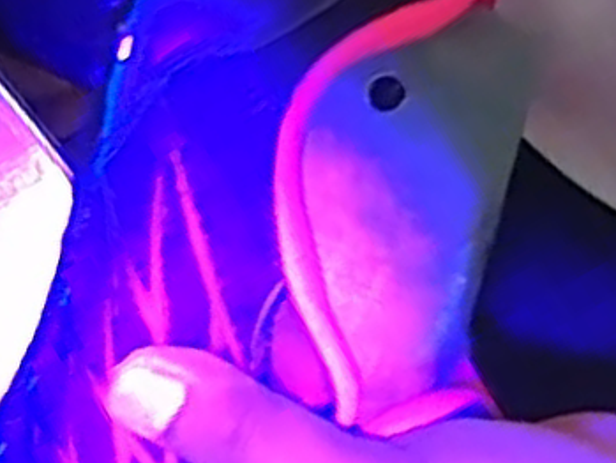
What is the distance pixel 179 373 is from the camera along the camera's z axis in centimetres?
25.1

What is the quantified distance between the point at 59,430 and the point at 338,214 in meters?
0.081

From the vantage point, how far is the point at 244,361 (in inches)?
10.25

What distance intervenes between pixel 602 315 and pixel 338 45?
31.4 centimetres

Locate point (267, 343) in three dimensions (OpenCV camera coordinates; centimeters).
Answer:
(-0.9, 2.4, 25.9)

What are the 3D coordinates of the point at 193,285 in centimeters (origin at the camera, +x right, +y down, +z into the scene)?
(-2.5, 1.2, 25.8)

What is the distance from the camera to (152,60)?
25.8 centimetres

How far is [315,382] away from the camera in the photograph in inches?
10.24

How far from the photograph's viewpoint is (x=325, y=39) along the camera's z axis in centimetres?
25.3

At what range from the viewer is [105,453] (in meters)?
0.267

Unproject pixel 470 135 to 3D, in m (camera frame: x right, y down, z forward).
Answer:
(0.035, -0.021, 0.268)

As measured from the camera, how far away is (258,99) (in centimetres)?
25.3

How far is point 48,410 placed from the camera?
0.892ft

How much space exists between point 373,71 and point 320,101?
0.014 m

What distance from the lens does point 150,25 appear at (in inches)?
10.22

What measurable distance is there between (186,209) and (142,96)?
0.027 meters
